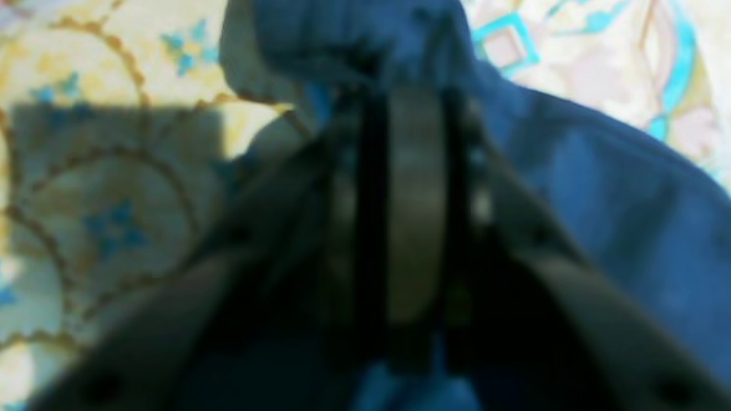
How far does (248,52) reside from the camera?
0.14 metres

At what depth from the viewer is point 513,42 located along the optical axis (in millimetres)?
144

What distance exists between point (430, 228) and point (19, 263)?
3.59 inches

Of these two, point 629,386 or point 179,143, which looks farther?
point 179,143

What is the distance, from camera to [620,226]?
142 millimetres

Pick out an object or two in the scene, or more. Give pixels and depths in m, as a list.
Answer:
- shirt [355, 13]: 0.129 m

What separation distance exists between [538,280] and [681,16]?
0.323 feet

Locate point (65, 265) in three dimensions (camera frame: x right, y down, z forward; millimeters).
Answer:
(-60, 12, 140)

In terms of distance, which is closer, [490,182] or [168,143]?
[490,182]

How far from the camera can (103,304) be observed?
5.54 inches

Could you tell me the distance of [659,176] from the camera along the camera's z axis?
0.14 metres

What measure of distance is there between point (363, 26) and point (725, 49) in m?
0.08

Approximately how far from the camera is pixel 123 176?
140 millimetres

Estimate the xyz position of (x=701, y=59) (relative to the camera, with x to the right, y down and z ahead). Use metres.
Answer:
(0.076, -0.033, 0.146)

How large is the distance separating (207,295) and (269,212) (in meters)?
0.02

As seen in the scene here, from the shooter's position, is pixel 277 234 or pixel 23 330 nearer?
pixel 277 234

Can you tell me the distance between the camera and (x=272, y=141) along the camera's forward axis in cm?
14.1

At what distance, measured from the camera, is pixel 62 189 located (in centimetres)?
14.0
